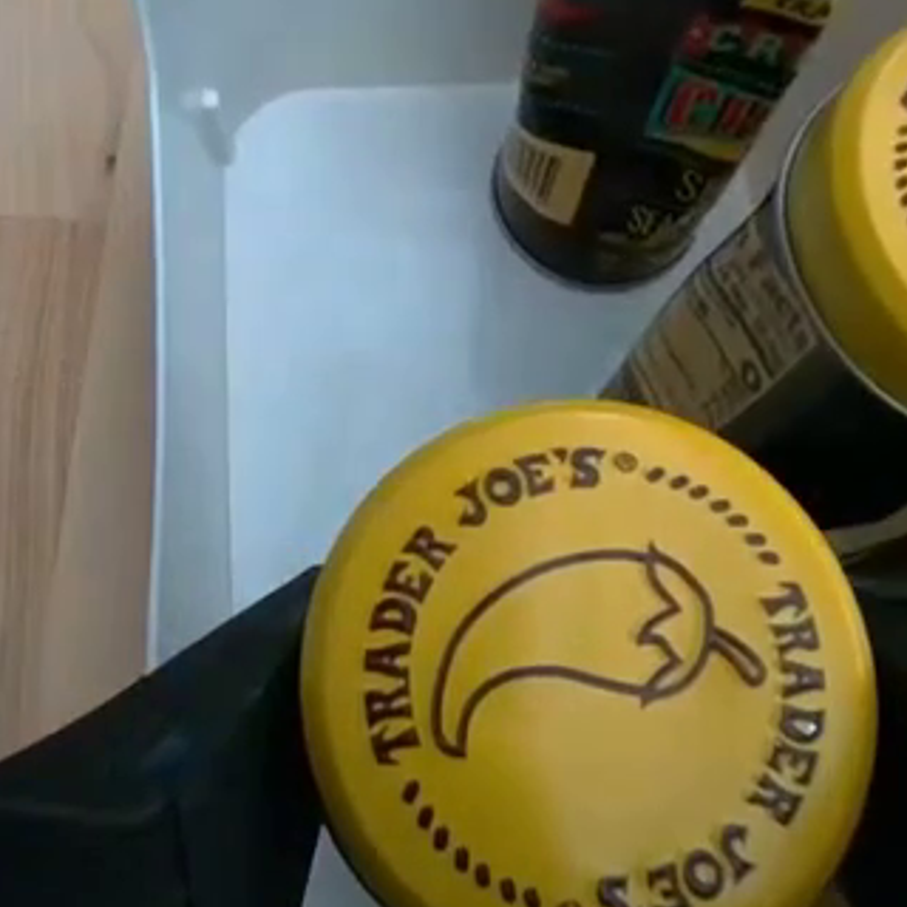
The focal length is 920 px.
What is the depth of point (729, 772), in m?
0.067
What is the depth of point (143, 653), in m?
0.178
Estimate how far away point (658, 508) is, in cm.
7.5
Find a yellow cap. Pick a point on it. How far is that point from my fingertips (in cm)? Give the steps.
Where the fingertips would meet: pixel (552, 605), depth ≈ 10.9 cm
Yellow cap: pixel (590, 695), depth ≈ 6.9 cm
Ahead = object depth − fingertip depth = 6.9 − 10.9 = -4.0 cm
Right of the fingertips ≈ -0.1 cm
Down from the fingertips ≈ 0.0 cm
Straight-line distance = √(ahead² + right² + down²) = √((-4.0)² + (-0.1)² + 0.0²) = 4.0 cm
